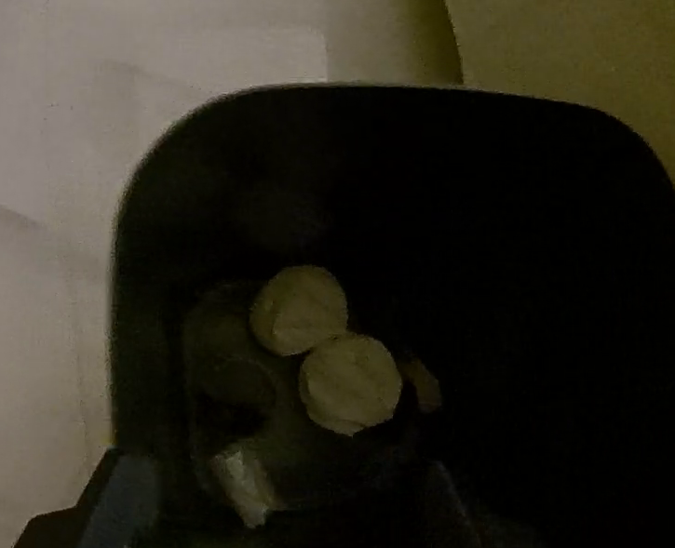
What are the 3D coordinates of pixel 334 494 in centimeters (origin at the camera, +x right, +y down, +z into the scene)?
(0.0, 16.1, 39.9)

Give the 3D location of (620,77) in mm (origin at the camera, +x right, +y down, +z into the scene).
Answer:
(149, -103, 260)

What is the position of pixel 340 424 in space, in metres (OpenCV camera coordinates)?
(0.003, 0.108, 0.403)

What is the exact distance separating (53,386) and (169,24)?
1.046ft

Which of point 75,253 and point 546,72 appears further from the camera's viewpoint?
point 75,253

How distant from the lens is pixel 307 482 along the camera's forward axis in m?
0.396

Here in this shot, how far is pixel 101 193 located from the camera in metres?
0.415

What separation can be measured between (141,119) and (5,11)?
0.596 feet

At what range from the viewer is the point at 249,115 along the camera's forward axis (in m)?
0.170

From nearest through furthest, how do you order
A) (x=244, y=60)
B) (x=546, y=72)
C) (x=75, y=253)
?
(x=546, y=72)
(x=75, y=253)
(x=244, y=60)

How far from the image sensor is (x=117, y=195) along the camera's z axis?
41.8cm

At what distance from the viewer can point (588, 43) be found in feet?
0.915

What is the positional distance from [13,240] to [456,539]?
0.410 m

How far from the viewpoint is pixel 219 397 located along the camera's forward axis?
1.283ft

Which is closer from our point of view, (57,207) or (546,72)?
(546,72)

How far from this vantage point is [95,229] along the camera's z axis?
0.411 m

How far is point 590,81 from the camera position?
0.927ft

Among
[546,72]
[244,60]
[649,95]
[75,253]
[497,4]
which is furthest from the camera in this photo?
[244,60]

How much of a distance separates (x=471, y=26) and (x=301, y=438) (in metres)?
0.328

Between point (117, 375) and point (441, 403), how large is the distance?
29.9 centimetres

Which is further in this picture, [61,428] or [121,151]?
[121,151]

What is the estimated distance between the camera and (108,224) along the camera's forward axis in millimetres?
414

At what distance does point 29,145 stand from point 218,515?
1.062 ft
